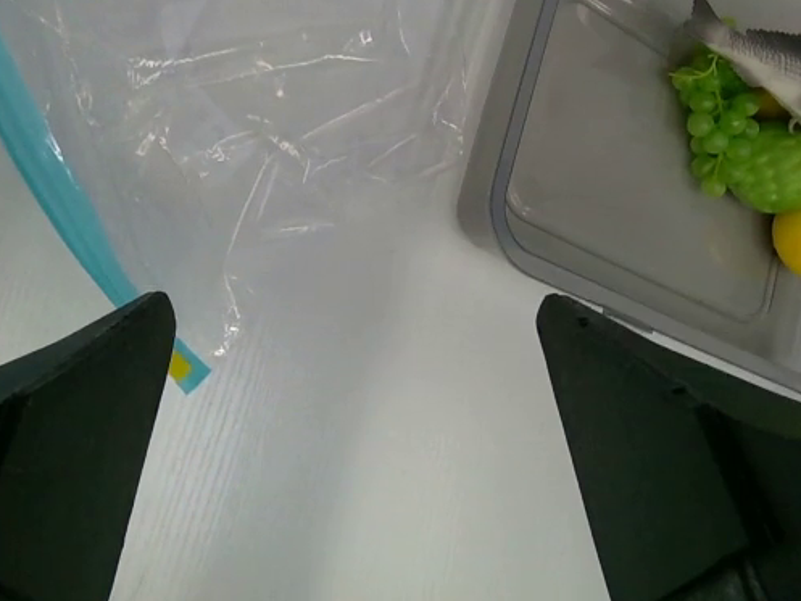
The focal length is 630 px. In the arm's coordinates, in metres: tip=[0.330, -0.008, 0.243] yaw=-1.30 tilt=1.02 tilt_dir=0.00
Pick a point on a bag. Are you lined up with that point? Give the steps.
Bag: at (253, 79)
Where the gripper would land if it went straight down: (200, 296)
Offset right in the image ~ 0.025 m
Offset up in the image ~ 0.131 m
Image right, in the arm's axes = (cos(yaw), sin(yaw)) = (cos(-1.30), sin(-1.30)) = (0.267, -0.964)
Image up, in the arm's axes = (-sin(yaw), cos(yaw)) = (0.964, 0.267)
Move = offset right * image right + offset up * image up = 0.025 * (0.267, -0.964) + 0.131 * (0.964, 0.267) = (0.133, 0.011) m
Target = tip + move = (0.330, -0.008) + (0.133, 0.011) = (0.463, 0.003) m
Distance to move = sqrt(0.133**2 + 0.011**2) = 0.133 m
Lined up (within 0.02 m)? 0.133 >= 0.02, so no
